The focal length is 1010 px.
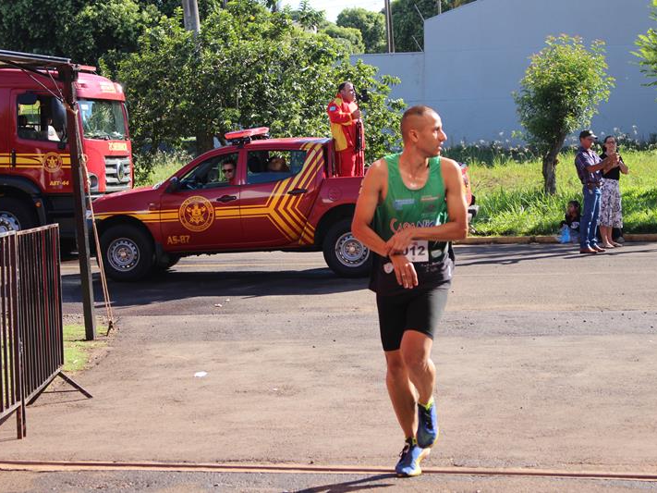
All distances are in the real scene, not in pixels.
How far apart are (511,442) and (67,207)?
12.6 metres

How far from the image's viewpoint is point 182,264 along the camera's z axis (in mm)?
16452

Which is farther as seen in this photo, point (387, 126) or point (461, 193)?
point (387, 126)

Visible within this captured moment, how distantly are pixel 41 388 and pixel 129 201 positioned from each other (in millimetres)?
7372

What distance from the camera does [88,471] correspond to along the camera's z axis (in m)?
5.57

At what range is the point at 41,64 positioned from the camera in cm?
891

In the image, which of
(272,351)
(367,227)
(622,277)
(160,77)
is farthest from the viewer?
(160,77)

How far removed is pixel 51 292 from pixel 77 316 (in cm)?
447

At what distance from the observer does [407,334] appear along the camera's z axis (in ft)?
17.3

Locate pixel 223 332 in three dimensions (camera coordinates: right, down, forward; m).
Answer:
(-1.05, 0.85, 10.06)

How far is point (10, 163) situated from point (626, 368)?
12.3 meters

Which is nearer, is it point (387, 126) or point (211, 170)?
point (211, 170)

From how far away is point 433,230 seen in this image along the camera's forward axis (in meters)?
5.22

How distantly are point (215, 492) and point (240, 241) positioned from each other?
344 inches

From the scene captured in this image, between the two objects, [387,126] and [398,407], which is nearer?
[398,407]

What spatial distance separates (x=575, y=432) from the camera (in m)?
6.04

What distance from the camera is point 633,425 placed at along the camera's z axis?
6144 mm

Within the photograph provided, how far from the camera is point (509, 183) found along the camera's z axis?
2565 centimetres

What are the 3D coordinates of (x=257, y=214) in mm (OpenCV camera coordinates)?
(-956, -435, 13605)

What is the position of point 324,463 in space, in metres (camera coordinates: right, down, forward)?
(-0.02, 1.19, 5.57)

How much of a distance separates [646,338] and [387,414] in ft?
11.0

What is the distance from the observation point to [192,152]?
29775mm

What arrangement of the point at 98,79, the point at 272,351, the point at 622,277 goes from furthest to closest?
the point at 98,79 → the point at 622,277 → the point at 272,351
